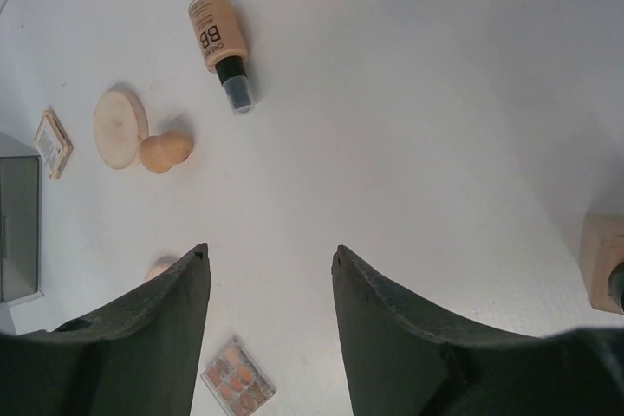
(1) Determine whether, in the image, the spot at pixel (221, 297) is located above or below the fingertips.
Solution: The spot at pixel (221, 297) appears below the fingertips in the image.
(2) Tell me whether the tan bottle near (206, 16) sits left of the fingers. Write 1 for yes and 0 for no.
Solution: 1
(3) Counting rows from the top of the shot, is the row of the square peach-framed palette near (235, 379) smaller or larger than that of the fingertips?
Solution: The row number is larger for the square peach-framed palette near (235, 379).
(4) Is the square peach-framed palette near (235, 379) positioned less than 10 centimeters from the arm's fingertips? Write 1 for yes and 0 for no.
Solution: 0
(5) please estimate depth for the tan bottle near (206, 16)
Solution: About 29.5 centimeters from the camera.
